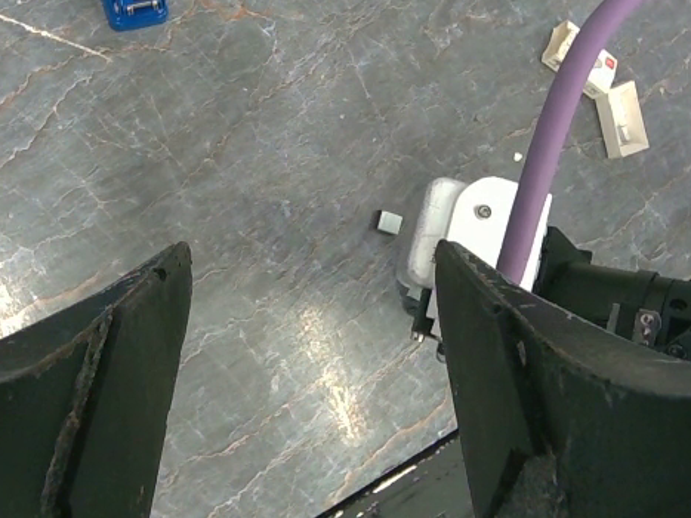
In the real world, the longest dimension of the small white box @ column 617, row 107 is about 53 mm.
